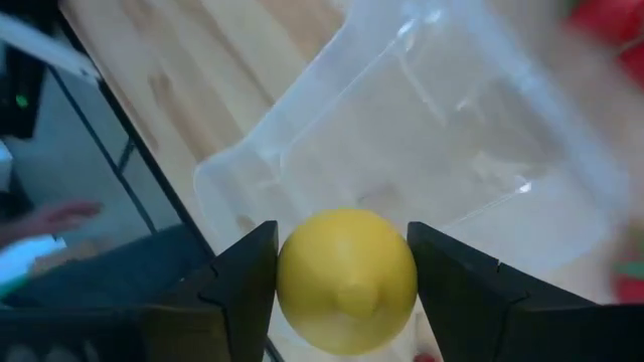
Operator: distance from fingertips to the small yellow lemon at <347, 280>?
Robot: 1.1 inches
